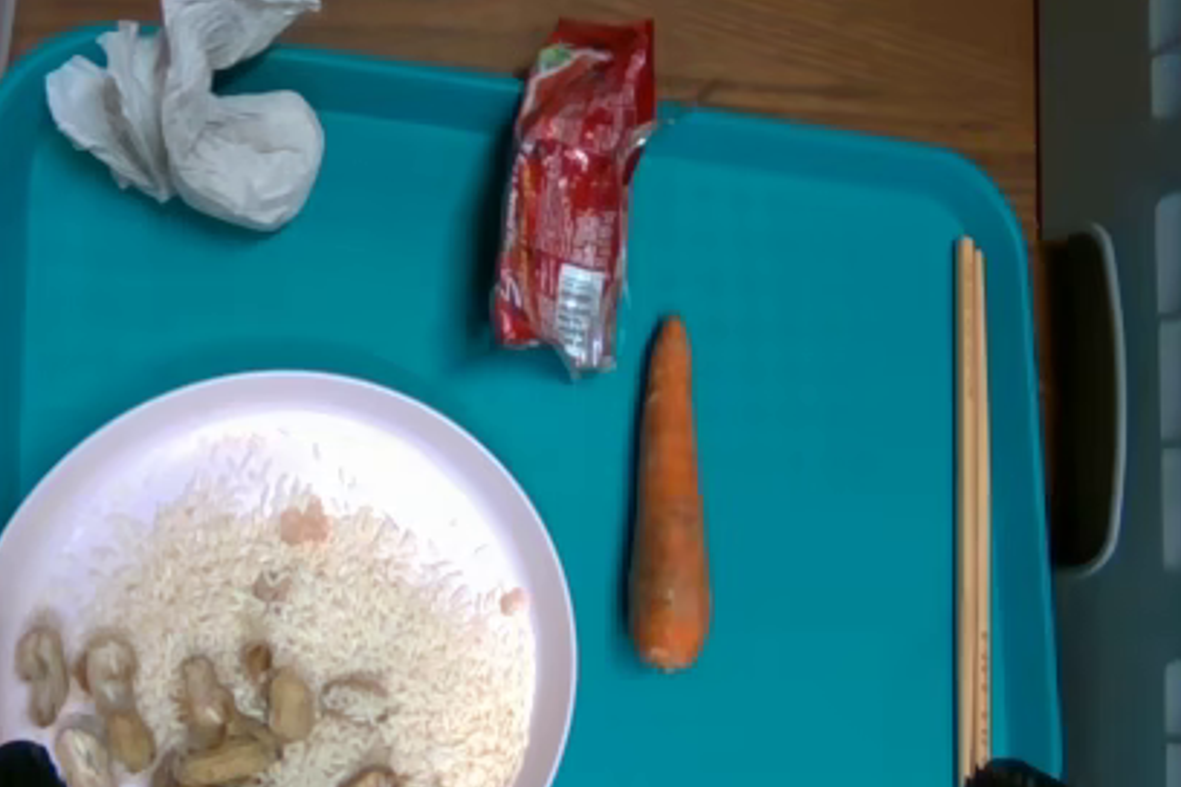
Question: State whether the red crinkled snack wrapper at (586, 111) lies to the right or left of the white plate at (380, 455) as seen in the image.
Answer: right

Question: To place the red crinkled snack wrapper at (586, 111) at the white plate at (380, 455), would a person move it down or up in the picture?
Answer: down

